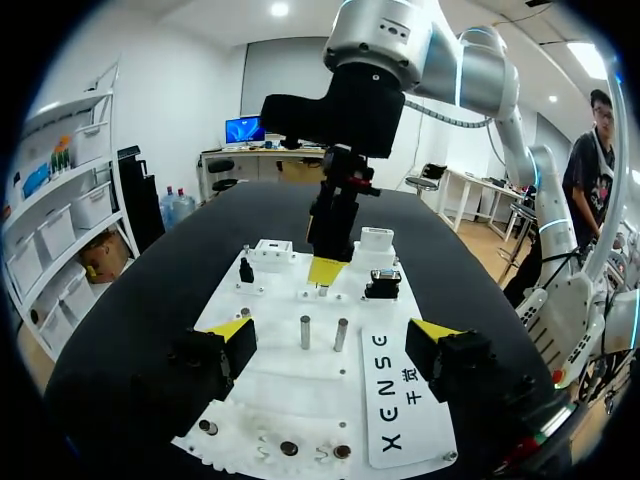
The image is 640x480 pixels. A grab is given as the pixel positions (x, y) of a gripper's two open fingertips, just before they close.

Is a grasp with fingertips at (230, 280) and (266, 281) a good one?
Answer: Yes

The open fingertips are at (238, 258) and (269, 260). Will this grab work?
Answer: No

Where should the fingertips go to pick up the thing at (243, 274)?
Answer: [[226, 283], [270, 277]]

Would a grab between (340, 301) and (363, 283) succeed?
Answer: No

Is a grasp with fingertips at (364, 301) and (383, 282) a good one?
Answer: Yes

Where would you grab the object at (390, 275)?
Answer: [[358, 293], [402, 294]]

